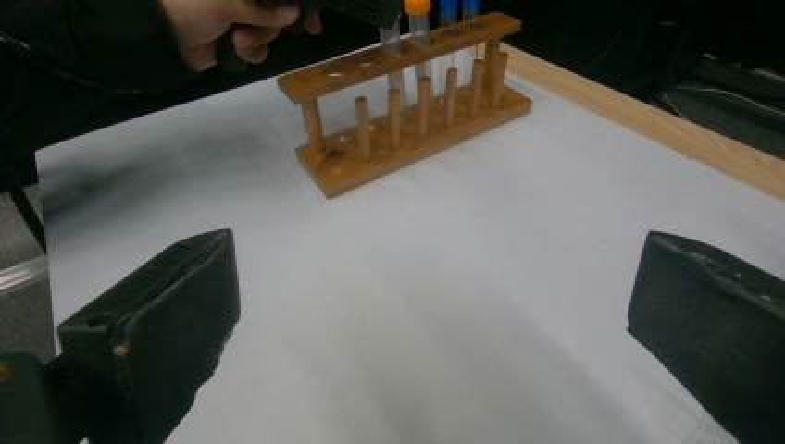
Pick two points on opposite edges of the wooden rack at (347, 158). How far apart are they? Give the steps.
Actual span ≈ 19.6 cm
Edge pixels: (307, 136), (505, 73)
Span in the image = √((505 - 307)² + (136 - 73)²) = 208 px
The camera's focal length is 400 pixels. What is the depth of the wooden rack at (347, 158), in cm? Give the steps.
Distance from the camera = focal length · actual span / span in the image = 400 · 19.6 / 208 = 37.7 cm
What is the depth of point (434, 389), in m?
0.23
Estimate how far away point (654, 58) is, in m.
1.45
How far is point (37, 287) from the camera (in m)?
1.05
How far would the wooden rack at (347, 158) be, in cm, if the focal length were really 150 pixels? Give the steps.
Distance from the camera = focal length · actual span / span in the image = 150 · 19.6 / 208 = 14.1 cm
